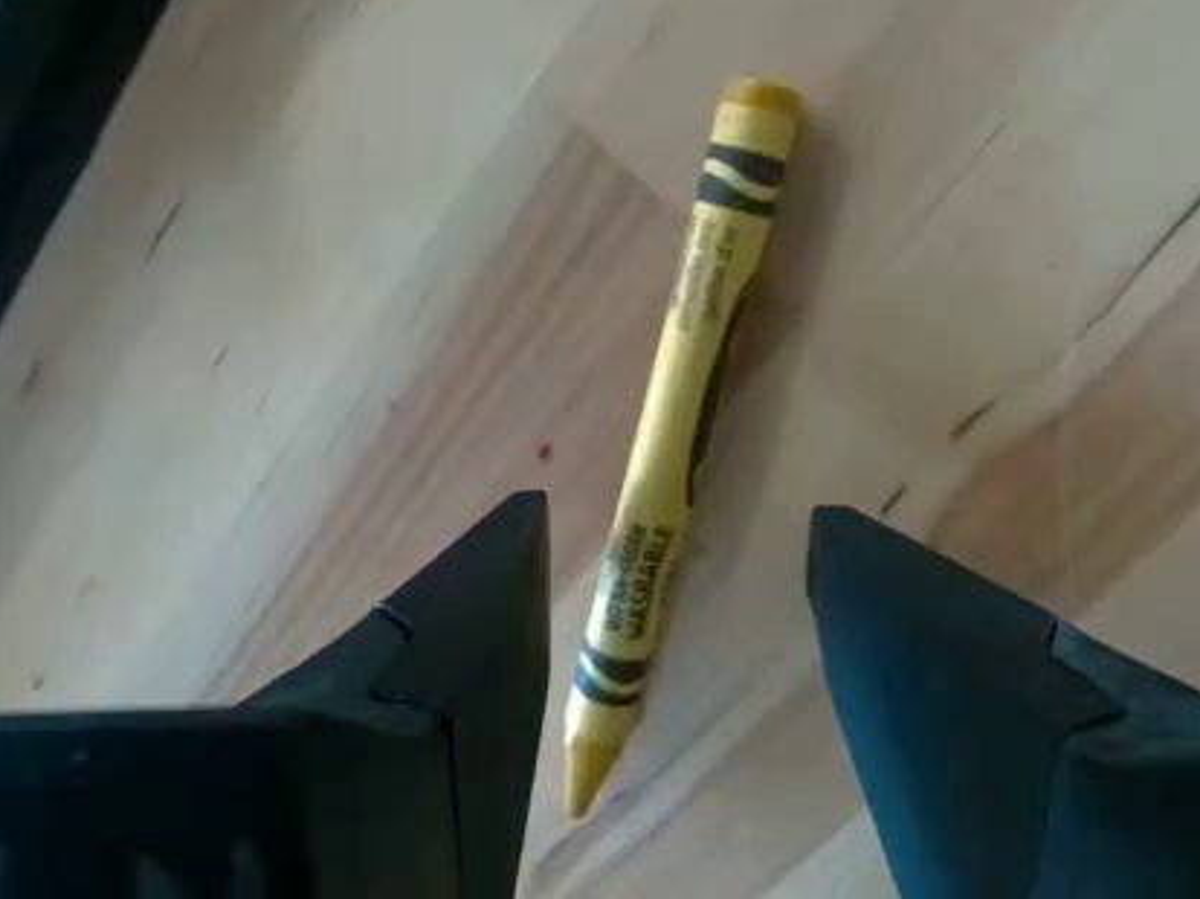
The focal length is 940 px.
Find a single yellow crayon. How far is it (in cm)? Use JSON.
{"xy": [671, 407], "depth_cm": 10.6}
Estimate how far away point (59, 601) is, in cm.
14.9
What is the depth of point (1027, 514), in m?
0.101
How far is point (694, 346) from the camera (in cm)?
10.5
